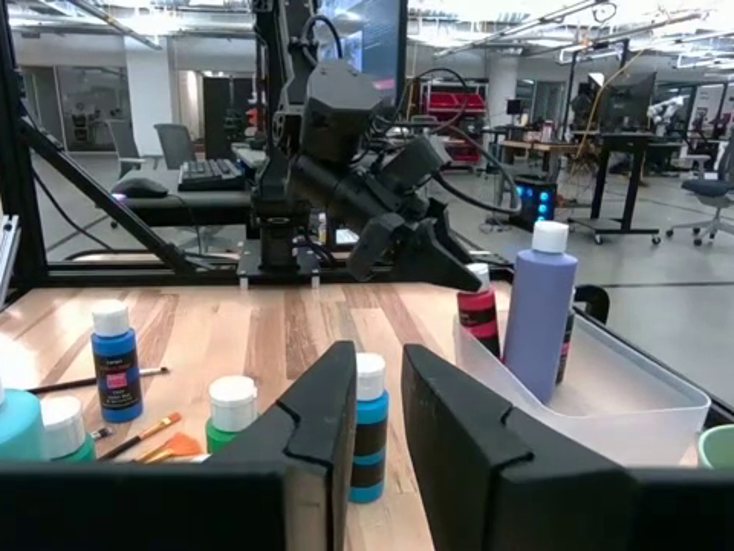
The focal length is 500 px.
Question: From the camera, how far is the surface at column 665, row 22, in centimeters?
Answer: 485.6cm

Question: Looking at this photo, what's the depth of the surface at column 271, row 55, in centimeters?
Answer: 63.5cm

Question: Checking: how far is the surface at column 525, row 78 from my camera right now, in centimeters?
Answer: 518.8cm

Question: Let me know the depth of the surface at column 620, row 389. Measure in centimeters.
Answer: 47.4cm

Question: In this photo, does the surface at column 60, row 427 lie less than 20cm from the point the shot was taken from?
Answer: no

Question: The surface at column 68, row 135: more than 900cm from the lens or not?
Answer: no

